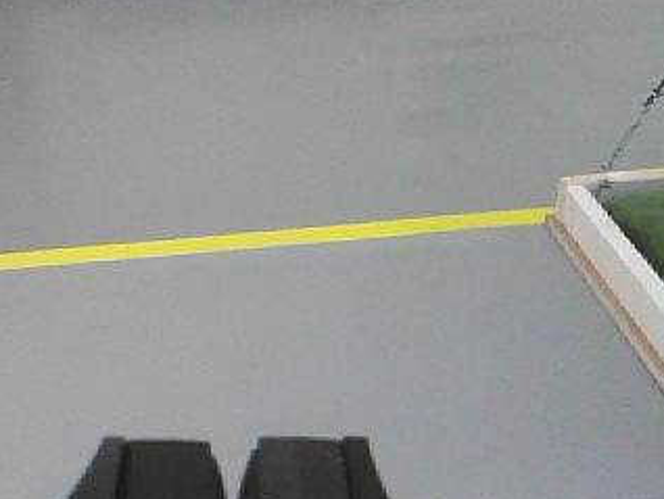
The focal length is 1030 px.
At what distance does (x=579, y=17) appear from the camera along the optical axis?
8.945ft

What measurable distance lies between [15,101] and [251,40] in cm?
63.6

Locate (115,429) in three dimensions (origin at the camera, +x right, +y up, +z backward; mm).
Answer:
(-294, -245, -1391)

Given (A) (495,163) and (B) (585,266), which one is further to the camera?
(A) (495,163)

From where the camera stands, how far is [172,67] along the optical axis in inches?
98.74

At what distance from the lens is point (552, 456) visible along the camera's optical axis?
1.381 meters

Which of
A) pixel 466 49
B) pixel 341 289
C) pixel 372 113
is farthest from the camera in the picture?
pixel 466 49

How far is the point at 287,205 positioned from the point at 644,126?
0.803m

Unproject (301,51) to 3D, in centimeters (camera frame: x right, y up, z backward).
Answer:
(-7.6, 49.4, -257.6)

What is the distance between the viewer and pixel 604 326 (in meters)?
1.617

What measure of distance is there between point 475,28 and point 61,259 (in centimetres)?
136.0

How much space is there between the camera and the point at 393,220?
188.3cm

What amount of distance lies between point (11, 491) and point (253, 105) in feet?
3.967

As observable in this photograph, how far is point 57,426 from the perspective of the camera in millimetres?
1414

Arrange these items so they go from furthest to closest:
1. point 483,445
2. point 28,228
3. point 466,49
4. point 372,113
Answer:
point 466,49 → point 372,113 → point 28,228 → point 483,445

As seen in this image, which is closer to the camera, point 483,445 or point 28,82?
point 483,445

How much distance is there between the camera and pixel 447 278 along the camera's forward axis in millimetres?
1730

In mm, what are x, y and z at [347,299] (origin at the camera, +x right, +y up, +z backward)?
(25, -81, -1676)

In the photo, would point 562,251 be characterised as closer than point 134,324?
No

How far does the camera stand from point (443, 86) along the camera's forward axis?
93.96 inches

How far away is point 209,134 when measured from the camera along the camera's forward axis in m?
2.188

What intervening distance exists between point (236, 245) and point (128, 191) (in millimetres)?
302

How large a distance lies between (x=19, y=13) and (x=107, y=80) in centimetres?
58.2
